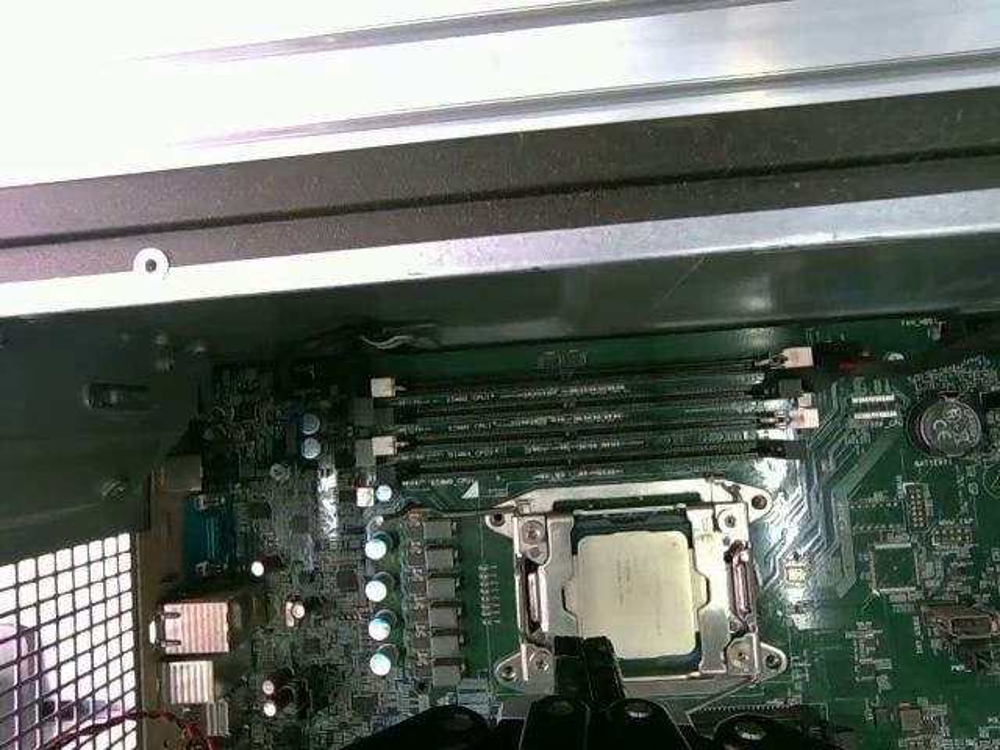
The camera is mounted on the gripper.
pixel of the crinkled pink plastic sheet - no crinkled pink plastic sheet in this image
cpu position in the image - (x=630, y=591)
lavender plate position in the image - not found
